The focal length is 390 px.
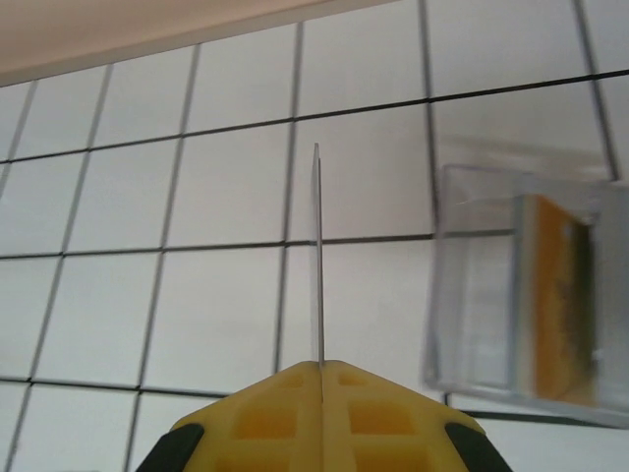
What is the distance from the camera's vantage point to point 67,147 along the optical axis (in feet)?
1.19

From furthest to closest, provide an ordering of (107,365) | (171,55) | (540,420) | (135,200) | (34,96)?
(34,96) > (171,55) > (135,200) > (107,365) > (540,420)

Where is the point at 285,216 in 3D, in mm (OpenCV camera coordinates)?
(-20, -16, 273)

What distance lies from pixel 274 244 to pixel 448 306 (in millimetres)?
120

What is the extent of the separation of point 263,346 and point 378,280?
0.09 m

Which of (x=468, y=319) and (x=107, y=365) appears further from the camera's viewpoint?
(x=107, y=365)

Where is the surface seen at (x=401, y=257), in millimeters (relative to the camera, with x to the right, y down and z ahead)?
(54, 11, 241)

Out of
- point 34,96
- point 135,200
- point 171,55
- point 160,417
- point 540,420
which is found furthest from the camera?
point 34,96

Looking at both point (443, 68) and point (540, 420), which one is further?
point (443, 68)

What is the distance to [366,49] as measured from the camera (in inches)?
11.70

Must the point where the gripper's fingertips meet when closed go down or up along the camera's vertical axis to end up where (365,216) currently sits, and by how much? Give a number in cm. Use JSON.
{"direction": "up", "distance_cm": 5.0}

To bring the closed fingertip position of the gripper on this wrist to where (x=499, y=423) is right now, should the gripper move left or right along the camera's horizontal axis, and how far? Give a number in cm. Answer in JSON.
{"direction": "right", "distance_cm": 9.4}

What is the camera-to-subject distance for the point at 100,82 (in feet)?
1.24

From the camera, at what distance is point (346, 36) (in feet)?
1.01

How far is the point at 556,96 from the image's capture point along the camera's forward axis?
0.799ft

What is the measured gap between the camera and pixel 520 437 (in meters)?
0.20

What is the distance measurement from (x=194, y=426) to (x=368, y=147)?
23.6 centimetres

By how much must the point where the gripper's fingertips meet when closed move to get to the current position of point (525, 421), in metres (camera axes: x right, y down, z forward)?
(0.106, 0.058, 0.103)

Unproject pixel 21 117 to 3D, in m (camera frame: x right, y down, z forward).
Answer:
(-0.303, -0.127, 0.397)

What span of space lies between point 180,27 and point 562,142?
1.104ft

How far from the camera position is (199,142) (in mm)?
317

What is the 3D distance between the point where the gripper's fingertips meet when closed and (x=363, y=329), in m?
0.14

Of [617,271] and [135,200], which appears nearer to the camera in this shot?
[617,271]

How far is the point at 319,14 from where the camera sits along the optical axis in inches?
12.66

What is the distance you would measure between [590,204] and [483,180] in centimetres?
5.9

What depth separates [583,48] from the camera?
0.25 metres
